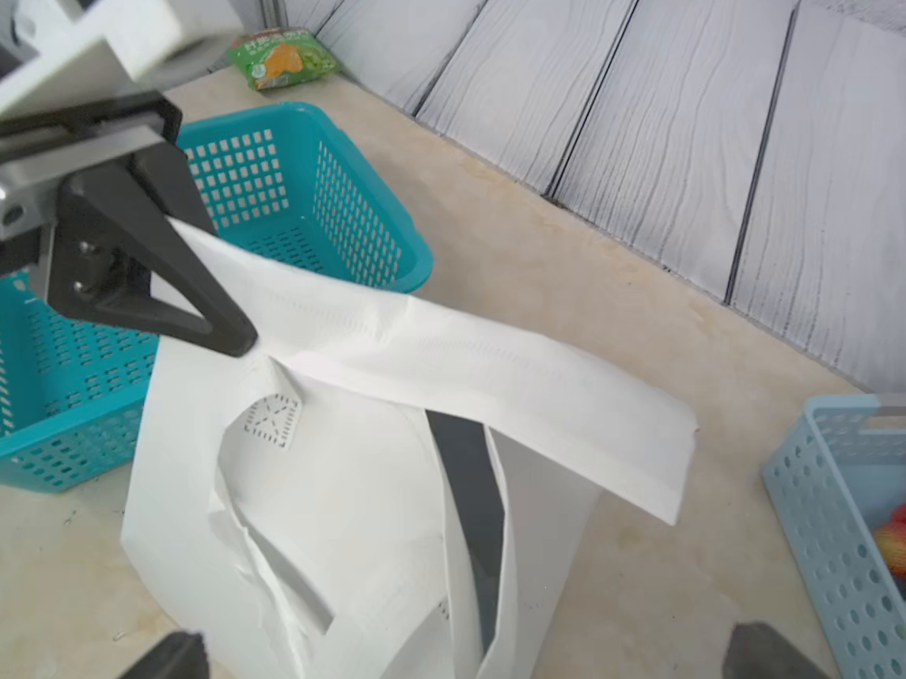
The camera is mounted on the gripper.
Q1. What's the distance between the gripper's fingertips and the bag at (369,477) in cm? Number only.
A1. 11.8

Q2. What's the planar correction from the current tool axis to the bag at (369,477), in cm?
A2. left by 3.7; down by 5.2

